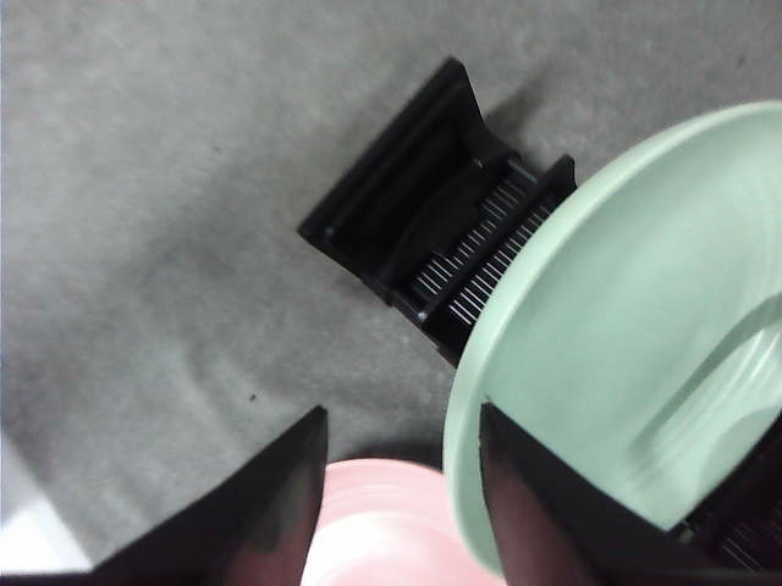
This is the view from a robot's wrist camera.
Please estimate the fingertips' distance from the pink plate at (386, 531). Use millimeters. 210
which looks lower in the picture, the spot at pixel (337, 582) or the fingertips The spot at pixel (337, 582)
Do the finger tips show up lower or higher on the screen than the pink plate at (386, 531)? Higher
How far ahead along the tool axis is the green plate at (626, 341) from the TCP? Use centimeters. 9.4
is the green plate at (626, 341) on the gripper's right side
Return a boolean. True
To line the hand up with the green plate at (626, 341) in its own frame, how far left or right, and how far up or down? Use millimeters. 89 to the right, 26 down
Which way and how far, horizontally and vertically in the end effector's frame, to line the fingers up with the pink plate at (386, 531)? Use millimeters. 8 to the left, 163 down
